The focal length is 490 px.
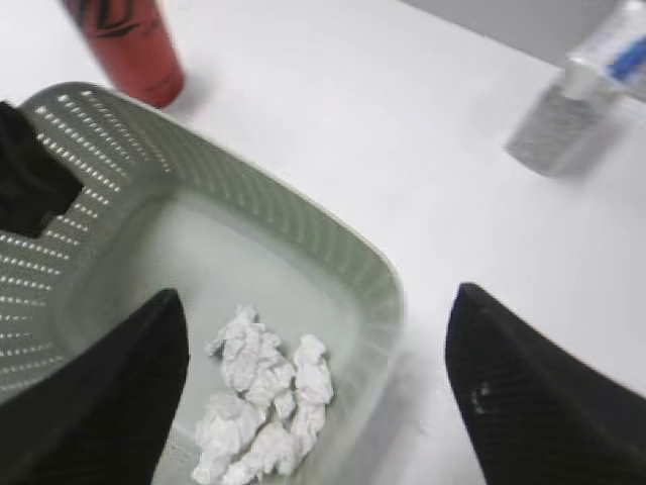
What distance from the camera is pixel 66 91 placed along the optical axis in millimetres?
265

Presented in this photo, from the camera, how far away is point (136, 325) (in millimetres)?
98

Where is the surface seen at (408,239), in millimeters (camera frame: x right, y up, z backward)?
(56, -11, -334)

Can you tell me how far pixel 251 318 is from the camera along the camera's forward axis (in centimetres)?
31.9

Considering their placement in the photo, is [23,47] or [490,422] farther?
[23,47]

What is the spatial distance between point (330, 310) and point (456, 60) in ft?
0.709

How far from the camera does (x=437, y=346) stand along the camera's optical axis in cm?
30.9

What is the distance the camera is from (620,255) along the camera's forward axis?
32.4cm

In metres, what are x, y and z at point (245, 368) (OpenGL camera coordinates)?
(-0.049, -0.089, -0.307)

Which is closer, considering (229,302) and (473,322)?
(473,322)

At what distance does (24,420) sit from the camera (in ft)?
0.227

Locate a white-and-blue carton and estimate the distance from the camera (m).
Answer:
(585, 91), 0.274 m

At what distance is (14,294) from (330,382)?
0.193 m

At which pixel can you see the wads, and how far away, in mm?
(264, 399), 300 mm

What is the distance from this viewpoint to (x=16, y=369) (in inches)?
10.96

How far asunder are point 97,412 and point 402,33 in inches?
14.90

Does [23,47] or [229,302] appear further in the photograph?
[23,47]

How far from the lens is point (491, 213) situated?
13.32 inches
